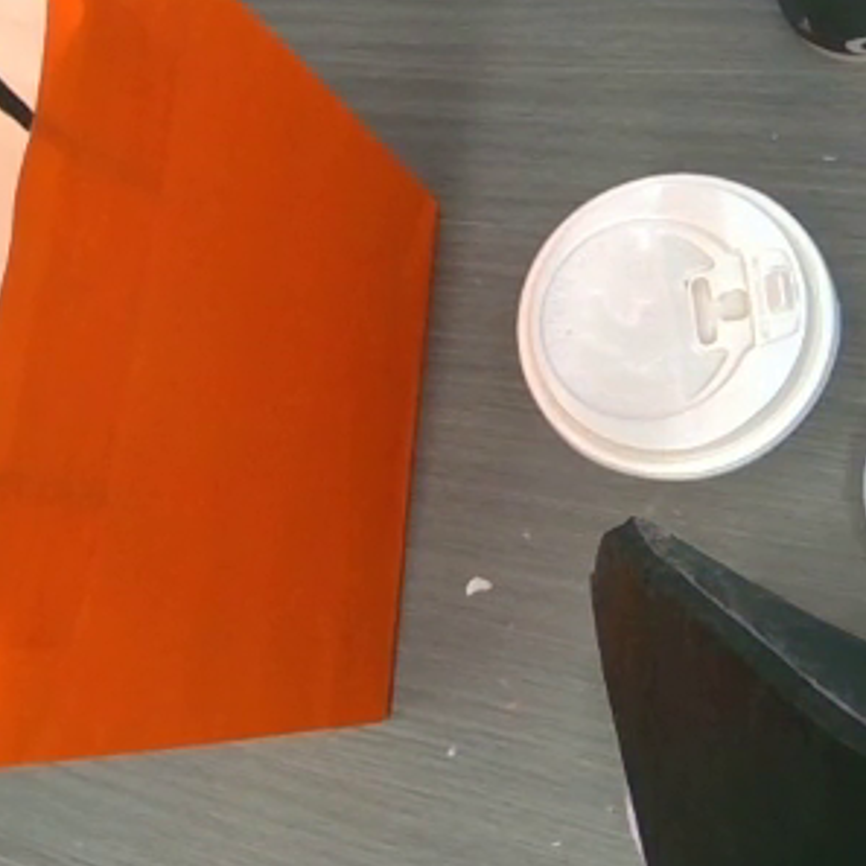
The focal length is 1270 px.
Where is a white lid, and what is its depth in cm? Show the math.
Position in the image: (677, 304)
Opposite edges: (520, 326), (838, 326)
Size in pixels = 838 - 520 = 318 px
Actual size: about 8.8 cm
Distance = focal length * actual size / size in pixels = 1270 * 8.8 / 318 = 35.1 cm
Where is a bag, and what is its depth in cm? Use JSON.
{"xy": [33, 301], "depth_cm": 27.4}
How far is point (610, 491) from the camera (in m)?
0.47
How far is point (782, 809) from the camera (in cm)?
9.4
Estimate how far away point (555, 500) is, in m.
0.48
